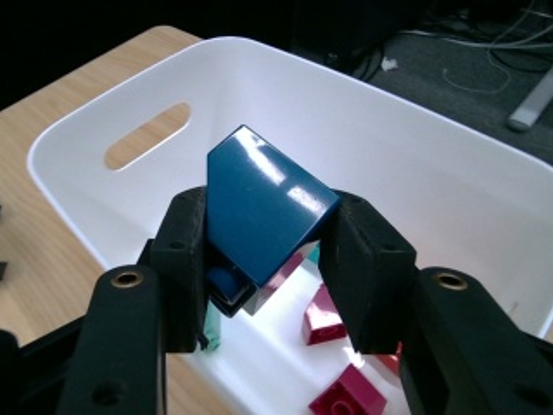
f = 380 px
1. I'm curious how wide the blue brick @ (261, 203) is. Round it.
3 centimeters
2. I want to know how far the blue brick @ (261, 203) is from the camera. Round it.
9 centimeters
